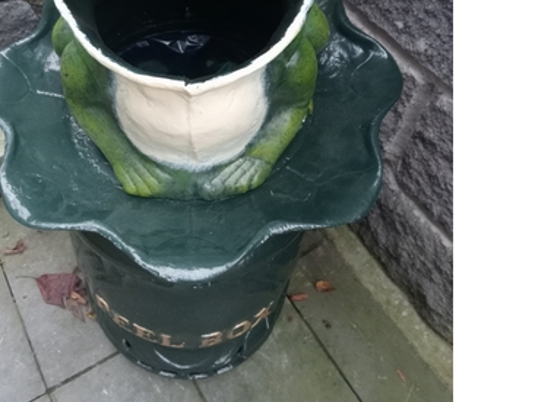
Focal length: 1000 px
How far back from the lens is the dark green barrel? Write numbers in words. six feet
